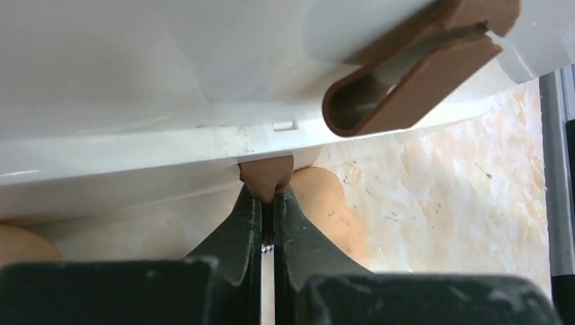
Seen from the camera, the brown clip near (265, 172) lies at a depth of 11.9 cm.
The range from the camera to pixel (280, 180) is 12.4 cm.
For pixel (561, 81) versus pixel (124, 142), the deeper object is pixel (561, 81).
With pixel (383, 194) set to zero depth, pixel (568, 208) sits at 13.7 cm.
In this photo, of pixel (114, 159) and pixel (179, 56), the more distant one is pixel (114, 159).
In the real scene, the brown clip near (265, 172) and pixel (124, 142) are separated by 4.5 cm, point to point.
